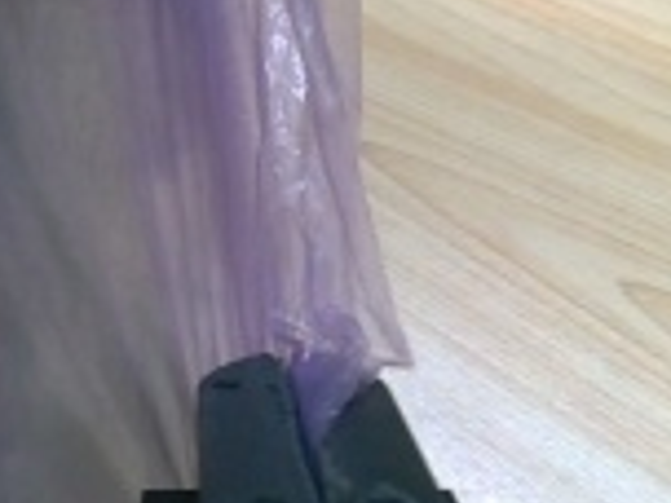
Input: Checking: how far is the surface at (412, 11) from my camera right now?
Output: approximately 29 cm
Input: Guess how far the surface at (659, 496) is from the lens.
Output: approximately 18 cm
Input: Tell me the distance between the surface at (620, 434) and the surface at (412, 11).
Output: approximately 15 cm
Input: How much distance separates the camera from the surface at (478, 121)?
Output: approximately 25 cm
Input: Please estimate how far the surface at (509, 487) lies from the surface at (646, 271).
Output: approximately 6 cm
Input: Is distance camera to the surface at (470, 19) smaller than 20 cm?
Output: no
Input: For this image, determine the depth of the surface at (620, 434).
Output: approximately 19 cm
